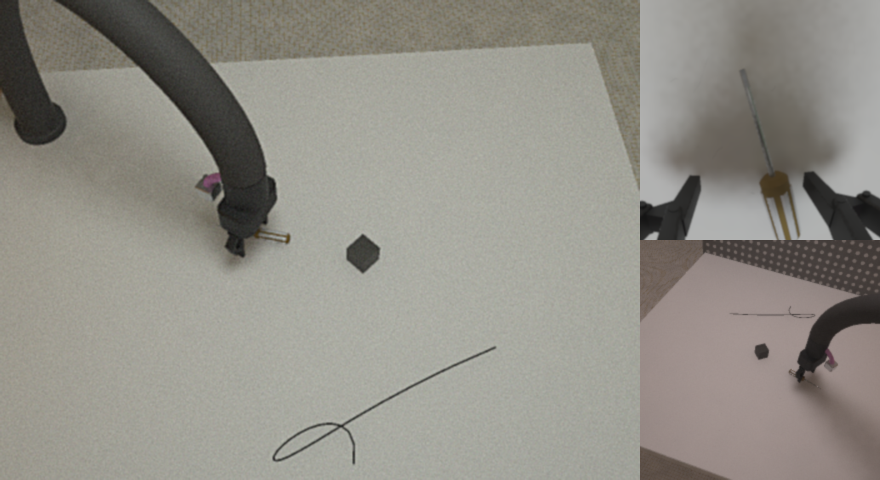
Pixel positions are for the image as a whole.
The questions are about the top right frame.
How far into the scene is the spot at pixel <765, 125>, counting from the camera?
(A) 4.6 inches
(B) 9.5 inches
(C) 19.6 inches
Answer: A
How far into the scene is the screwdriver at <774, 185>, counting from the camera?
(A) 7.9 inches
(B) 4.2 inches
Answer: B
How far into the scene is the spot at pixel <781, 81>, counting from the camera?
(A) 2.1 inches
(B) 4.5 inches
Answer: B
